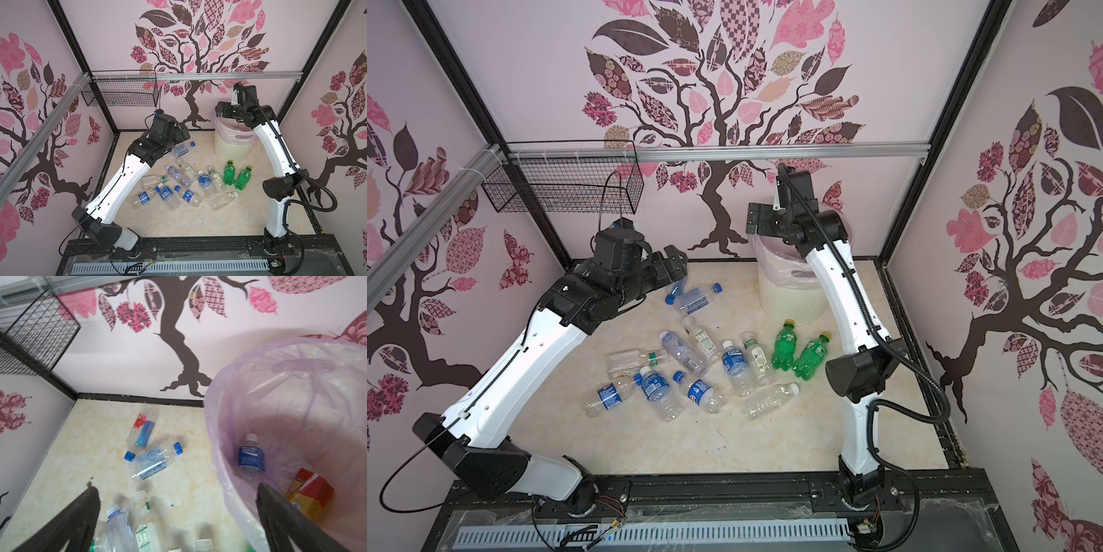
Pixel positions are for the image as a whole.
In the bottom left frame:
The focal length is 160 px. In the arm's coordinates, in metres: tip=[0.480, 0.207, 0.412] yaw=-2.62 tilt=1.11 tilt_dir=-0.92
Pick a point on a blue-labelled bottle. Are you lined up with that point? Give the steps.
Blue-labelled bottle: at (251, 458)
Going straight down, the gripper lands at: (215, 517)
Offset right in the image ≈ 0.105 m
Offset up in the image ≈ 0.109 m
Image right, in the arm's axes = (cos(yaw), sin(yaw)) = (cos(-2.62), sin(-2.62)) = (-0.867, -0.498)
Image up, in the arm's axes = (-sin(yaw), cos(yaw)) = (0.498, -0.867)
Move = offset right × image right + offset up × image up = 0.105 × (-0.867, -0.498) + 0.109 × (0.498, -0.867) = (-0.037, -0.147) m
New position = tip + move = (0.480, 0.207) + (-0.037, -0.147) = (0.443, 0.060) m
Distance to move = √((-0.037)² + (-0.147)²) = 0.152 m
Lined up (within 0.02 m)? 0.152 ≥ 0.02, so no
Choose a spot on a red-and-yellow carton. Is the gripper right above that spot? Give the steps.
Red-and-yellow carton: at (308, 490)
Going straight down, the gripper lands at: (215, 517)
Offset right in the image ≈ 0.201 m
Offset up in the image ≈ 0.039 m
Image right, in the arm's axes = (cos(yaw), sin(yaw)) = (cos(-2.62), sin(-2.62)) = (-0.867, -0.498)
Image up, in the arm's axes = (-sin(yaw), cos(yaw)) = (0.498, -0.867)
Move = offset right × image right + offset up × image up = 0.201 × (-0.867, -0.498) + 0.039 × (0.498, -0.867) = (-0.155, -0.134) m
New position = tip + move = (0.480, 0.207) + (-0.155, -0.134) = (0.325, 0.073) m
Distance to move = √((-0.155)² + (-0.134)²) = 0.205 m
Lined up (within 0.02 m)? 0.205 ≥ 0.02, so no
